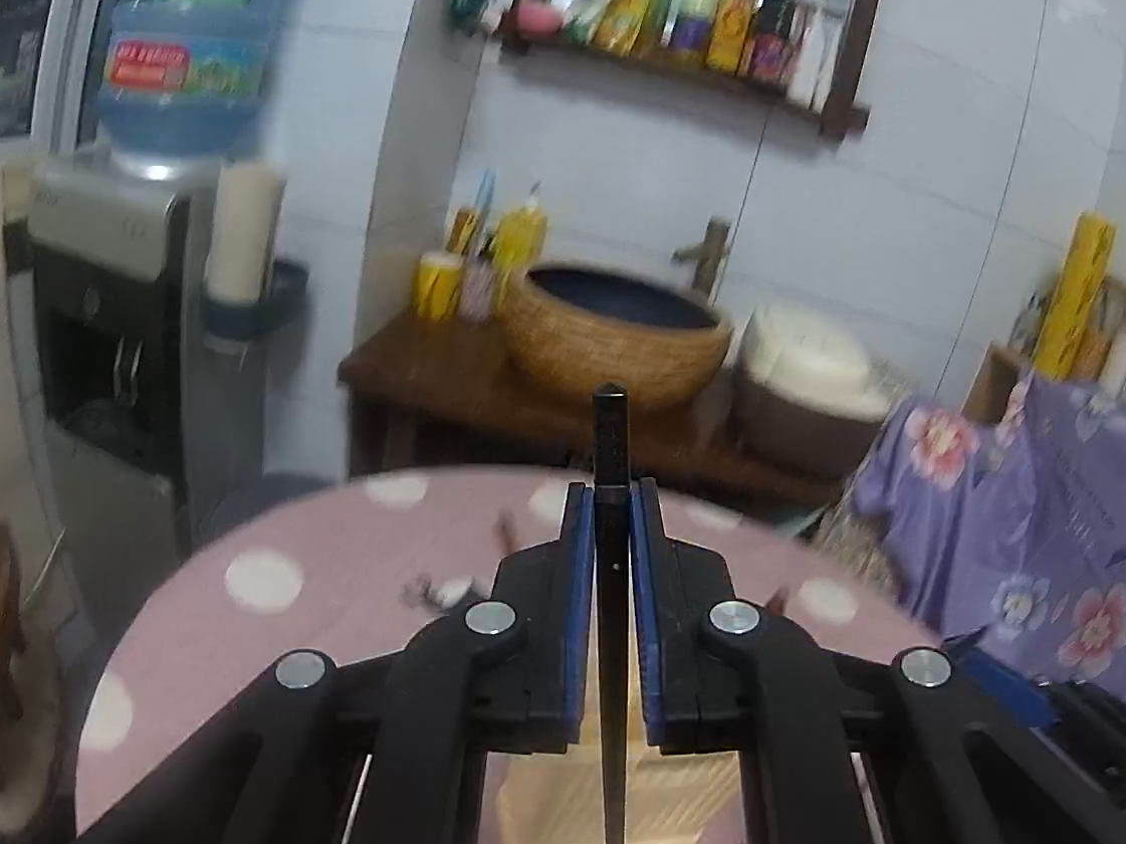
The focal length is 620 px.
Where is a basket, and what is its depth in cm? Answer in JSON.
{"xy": [647, 336], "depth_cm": 86.2}
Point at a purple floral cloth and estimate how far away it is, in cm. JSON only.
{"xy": [1060, 526], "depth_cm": 86.4}
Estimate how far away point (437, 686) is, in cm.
6.3
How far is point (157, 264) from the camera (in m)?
0.583
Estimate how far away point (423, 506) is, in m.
0.601
